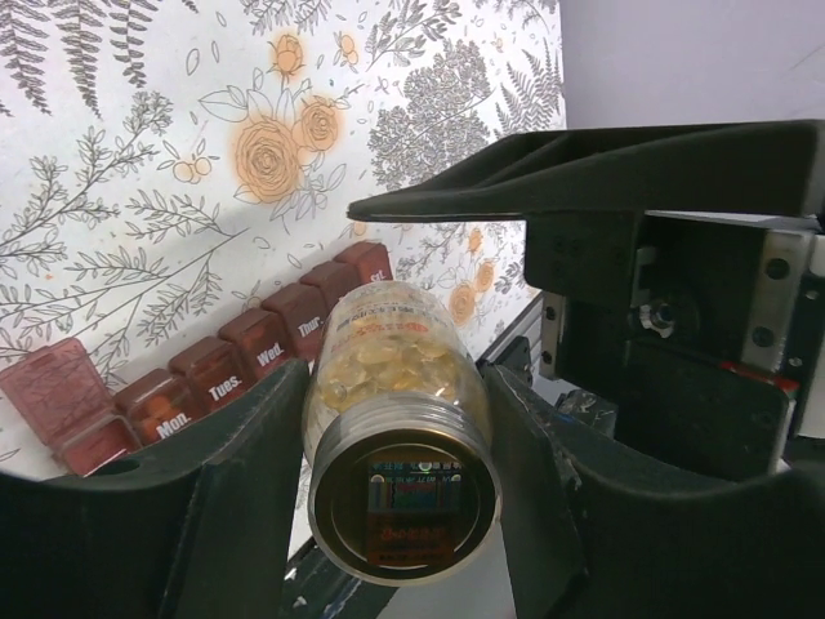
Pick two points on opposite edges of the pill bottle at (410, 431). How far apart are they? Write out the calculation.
Real size ≈ 4.4 cm
Endpoints: (305, 442), (489, 423)
Apparent size = √((489 - 305)² + (442 - 423)²) = 185 px
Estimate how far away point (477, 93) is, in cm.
39.9
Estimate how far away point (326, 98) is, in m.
0.288
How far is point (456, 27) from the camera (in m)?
0.367
